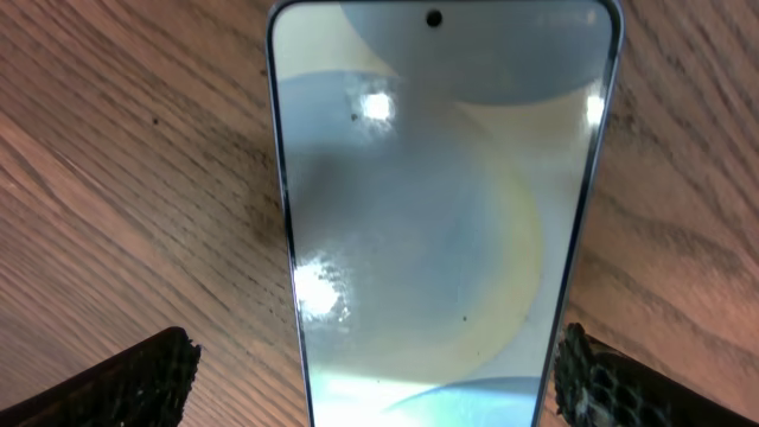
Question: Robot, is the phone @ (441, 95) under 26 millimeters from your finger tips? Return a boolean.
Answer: False

